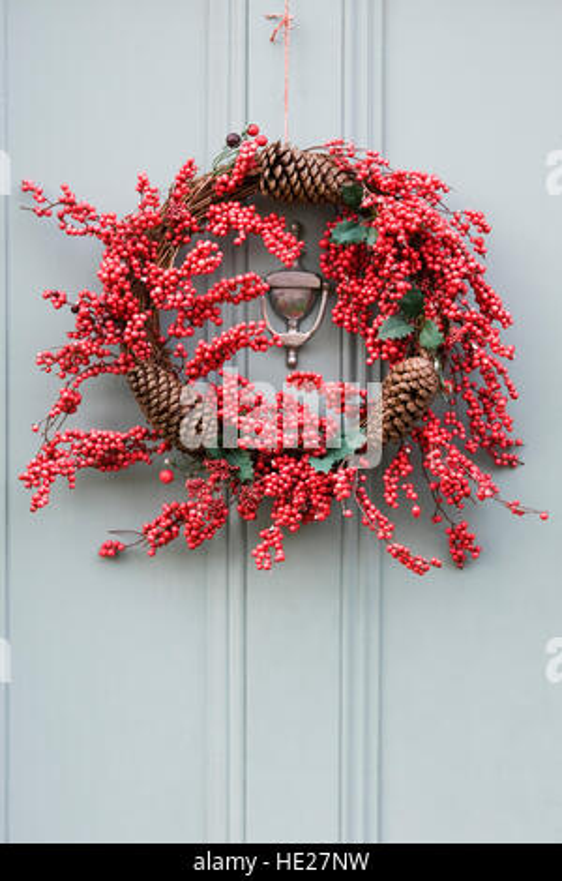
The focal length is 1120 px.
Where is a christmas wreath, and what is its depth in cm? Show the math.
Position in the image: (377, 302)
Opposite edges: (44, 295), (508, 377)
Span in the image = sqrt((508 - 44)^2 + (377 - 295)^2) = 471 px
Physical span: about 49.4 cm
Distance = focal length * physical span / span in the image = 1120 * 49.4 / 471 = 117.5 cm
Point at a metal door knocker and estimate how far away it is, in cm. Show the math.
Position in the image: (295, 302)
Opposite edges: (291, 368), (298, 223)
Span in the image = sqrt((298 - 291)^2 + (368 - 223)^2) = 145 px
Physical span: about 15.8 cm
Distance = focal length * physical span / span in the image = 1120 * 15.8 / 145 = 122.0 cm
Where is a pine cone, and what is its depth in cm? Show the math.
Position in the image: (300, 175)
Opposite edges: (261, 165), (351, 182)
Span in the image = sqrt((351 - 261)^2 + (182 - 165)^2) = 92 px
Physical span: about 9.5 cm
Distance = focal length * physical span / span in the image = 1120 * 9.5 / 92 = 115.7 cm
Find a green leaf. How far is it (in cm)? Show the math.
Position in the image: (340, 450)
Opposite edges: (313, 467), (362, 433)
Span in the image = sqrt((362 - 313)^2 + (467 - 433)^2) = 60 px
Physical span: about 6.2 cm
Distance = focal length * physical span / span in the image = 1120 * 6.2 / 60 = 115.7 cm
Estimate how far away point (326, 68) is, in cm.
125.0
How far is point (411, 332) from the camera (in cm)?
117.0
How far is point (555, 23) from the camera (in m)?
1.264
